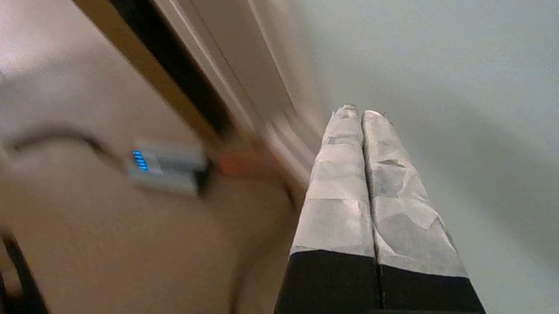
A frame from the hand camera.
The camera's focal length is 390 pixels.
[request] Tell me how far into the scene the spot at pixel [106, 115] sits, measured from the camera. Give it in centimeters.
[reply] Estimated at 128.2 cm.
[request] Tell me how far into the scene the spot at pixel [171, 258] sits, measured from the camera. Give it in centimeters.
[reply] Estimated at 101.8 cm.
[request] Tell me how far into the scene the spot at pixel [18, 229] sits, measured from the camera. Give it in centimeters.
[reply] Estimated at 118.3 cm.
